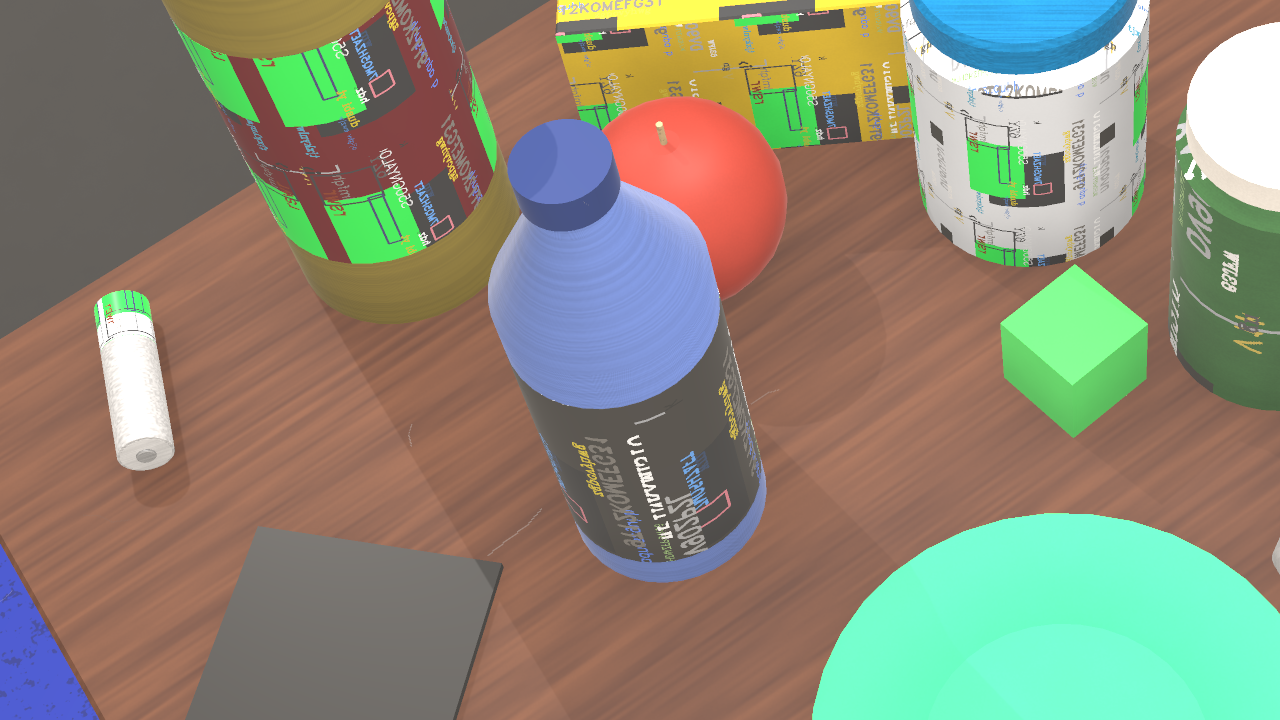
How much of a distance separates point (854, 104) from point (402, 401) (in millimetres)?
201

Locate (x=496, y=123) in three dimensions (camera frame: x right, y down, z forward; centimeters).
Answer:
(-5.7, -9.4, 89.1)

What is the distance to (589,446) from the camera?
0.69m

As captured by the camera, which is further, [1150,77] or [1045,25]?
[1150,77]

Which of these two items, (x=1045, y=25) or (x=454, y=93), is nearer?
(x=1045, y=25)

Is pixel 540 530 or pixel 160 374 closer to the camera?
pixel 540 530

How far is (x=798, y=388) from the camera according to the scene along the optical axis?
2.622 feet

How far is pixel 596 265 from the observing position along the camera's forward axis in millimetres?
639

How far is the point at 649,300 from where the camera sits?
649 mm

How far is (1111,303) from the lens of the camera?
75.5 cm

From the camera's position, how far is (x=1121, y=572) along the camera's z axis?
0.73 meters

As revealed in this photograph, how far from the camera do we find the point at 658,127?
77.0cm

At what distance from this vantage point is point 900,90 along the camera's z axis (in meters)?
0.83

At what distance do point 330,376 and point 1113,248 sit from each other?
0.29 metres

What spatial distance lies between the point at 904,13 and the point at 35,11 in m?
0.58

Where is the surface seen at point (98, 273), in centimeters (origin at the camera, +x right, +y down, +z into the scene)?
(-31.9, -5.1, 131.7)

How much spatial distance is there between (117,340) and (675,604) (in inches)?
9.42
